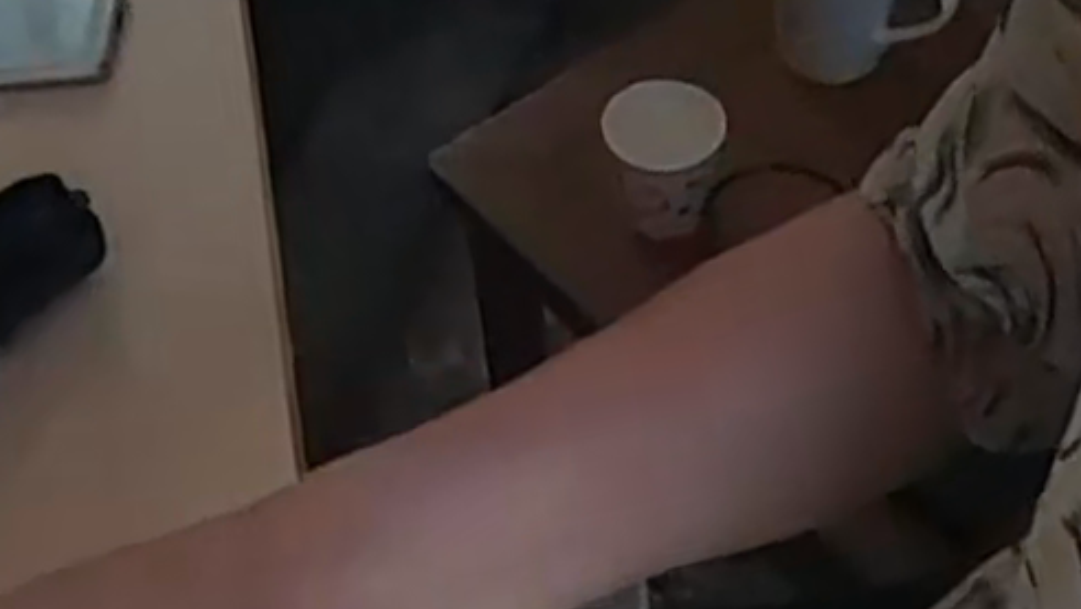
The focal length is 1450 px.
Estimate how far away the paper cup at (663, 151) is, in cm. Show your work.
Edge pixels: (661, 79), (661, 242)
Real size ~ 9.5 cm
Apparent size = 242 - 79 = 163 px
Depth = focal length * real size / apparent size = 1450 * 9.5 / 163 = 84.5 cm
